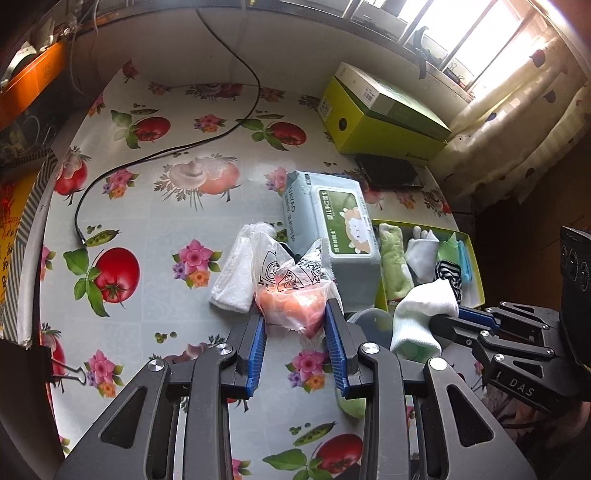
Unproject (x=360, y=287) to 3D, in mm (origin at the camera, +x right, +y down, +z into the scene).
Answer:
(75, 45, 247)

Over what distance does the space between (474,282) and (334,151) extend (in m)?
0.394

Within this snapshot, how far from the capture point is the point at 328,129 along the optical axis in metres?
0.413

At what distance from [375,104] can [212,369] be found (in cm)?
38.5

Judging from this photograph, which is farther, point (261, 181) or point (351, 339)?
point (261, 181)

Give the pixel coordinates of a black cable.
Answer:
(166, 151)

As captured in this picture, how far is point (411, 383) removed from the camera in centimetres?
6.3

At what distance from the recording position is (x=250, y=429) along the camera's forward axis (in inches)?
7.41

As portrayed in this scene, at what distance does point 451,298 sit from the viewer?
0.145 metres

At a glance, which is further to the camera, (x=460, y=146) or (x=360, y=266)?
(x=460, y=146)

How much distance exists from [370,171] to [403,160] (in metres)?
0.134

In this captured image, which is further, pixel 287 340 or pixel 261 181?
pixel 261 181

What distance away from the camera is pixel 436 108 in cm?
45.6

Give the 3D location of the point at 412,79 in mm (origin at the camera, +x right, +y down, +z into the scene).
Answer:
(287, -411, 383)

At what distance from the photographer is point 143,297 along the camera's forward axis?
21.0cm

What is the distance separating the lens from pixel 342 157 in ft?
1.299

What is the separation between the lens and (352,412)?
0.641ft

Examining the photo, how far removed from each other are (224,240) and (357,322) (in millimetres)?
177
